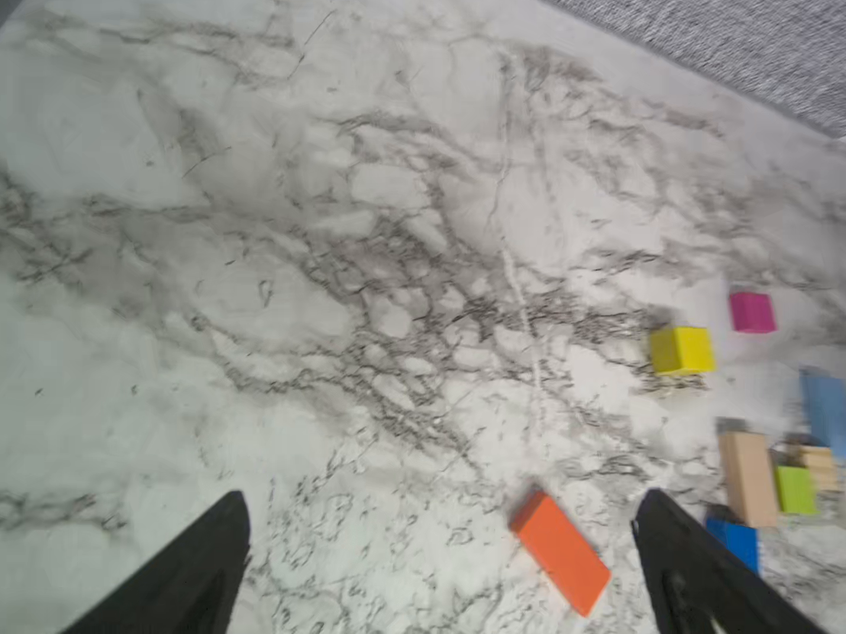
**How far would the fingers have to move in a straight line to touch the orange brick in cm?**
19.3 cm

